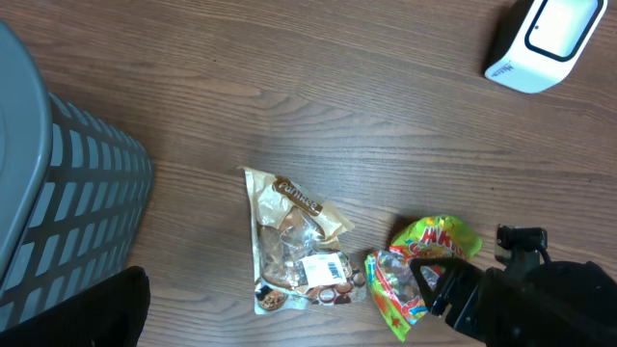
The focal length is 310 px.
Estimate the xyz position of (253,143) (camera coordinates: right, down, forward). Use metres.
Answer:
(-0.078, -0.043, 0.424)

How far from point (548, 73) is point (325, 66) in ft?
0.956

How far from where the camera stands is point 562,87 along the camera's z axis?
470 mm

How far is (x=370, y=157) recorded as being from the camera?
0.440 metres

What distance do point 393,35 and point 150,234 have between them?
1.420 ft

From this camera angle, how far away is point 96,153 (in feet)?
0.798

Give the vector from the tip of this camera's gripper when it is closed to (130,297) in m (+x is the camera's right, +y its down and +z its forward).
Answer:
(-0.049, 0.000, -0.009)

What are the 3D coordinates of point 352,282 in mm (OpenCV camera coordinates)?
(52, 135, 391)

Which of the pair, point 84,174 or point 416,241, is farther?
point 416,241

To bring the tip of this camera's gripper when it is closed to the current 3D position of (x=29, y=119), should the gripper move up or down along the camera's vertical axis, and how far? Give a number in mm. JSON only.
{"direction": "up", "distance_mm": 61}

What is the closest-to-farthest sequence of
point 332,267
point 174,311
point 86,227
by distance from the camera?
point 86,227
point 332,267
point 174,311

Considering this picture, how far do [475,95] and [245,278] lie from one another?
41.8cm

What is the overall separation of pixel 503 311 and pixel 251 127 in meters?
0.383

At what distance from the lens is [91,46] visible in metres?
0.406

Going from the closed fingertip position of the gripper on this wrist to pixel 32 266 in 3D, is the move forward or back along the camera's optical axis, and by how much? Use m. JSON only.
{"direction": "forward", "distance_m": 0.099}

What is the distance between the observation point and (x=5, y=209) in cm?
15.1

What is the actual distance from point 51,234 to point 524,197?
55.3cm

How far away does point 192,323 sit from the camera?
41.4 cm

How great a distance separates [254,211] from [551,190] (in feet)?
1.444

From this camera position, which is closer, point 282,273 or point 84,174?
point 84,174

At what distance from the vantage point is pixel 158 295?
16.18 inches

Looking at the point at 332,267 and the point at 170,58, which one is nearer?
the point at 332,267

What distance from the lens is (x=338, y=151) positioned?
43.5 centimetres

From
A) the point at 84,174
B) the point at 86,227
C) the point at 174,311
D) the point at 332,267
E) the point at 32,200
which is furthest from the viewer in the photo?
the point at 174,311

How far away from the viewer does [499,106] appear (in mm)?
459

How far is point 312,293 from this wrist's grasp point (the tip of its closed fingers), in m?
0.318

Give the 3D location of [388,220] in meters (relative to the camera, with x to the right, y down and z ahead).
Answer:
(0.109, 0.064, 0.441)
